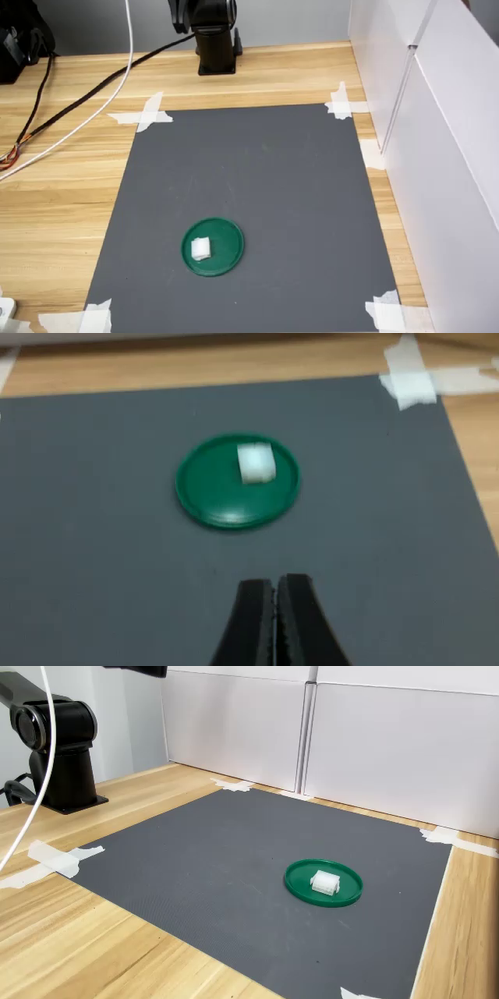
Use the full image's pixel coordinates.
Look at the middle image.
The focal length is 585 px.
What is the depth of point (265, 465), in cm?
42.2
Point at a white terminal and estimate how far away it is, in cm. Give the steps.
Location: (256, 465)
Edge pixels: (239, 464), (274, 461)
Size in the image = √((274 − 239)² + (464 − 461)²) = 35 px
Real size ≈ 2.6 cm
Depth = focal length × real size ÷ size in the image = 585 × 2.6 ÷ 35 = 43.5 cm
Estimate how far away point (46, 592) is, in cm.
36.8
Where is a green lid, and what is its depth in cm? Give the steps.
Location: (236, 482)
Edge pixels: (175, 482), (299, 482)
Size in the image = 299 − 175 = 124 px
Real size ≈ 8.7 cm
Depth = focal length × real size ÷ size in the image = 585 × 8.7 ÷ 124 = 41.0 cm
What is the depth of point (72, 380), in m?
0.51
